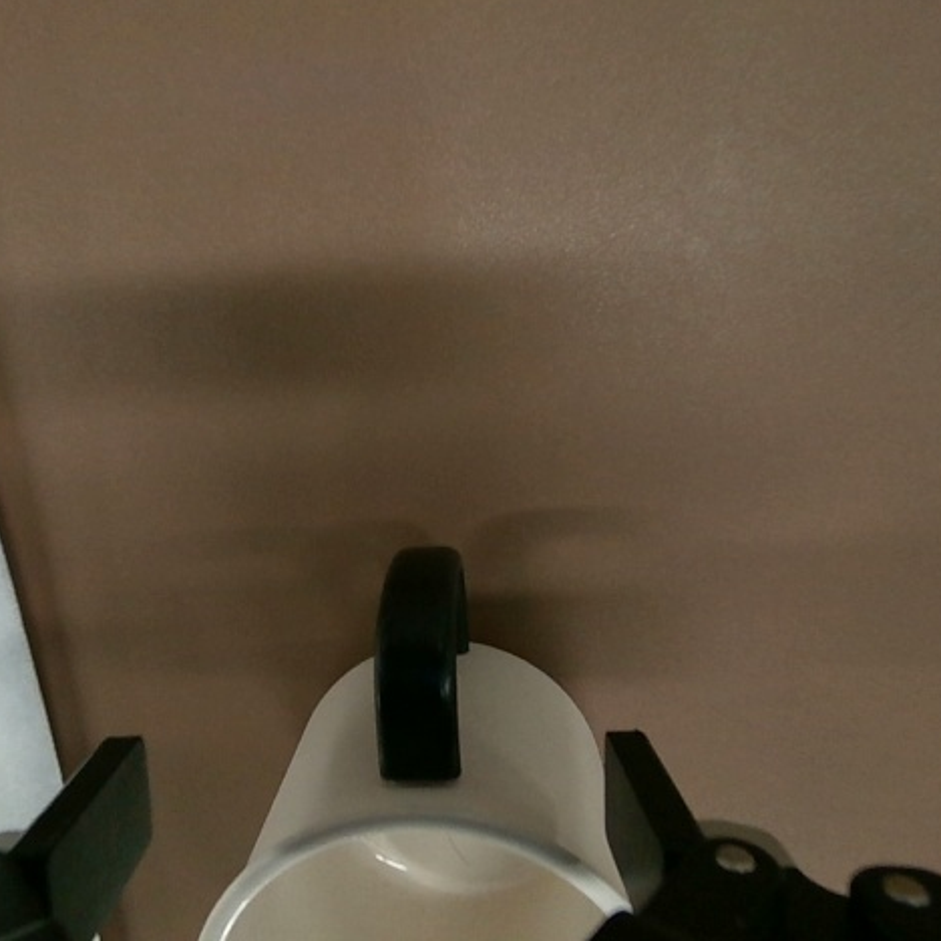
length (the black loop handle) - 50 millimeters
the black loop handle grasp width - 15 millimeters
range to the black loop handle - 149 millimeters
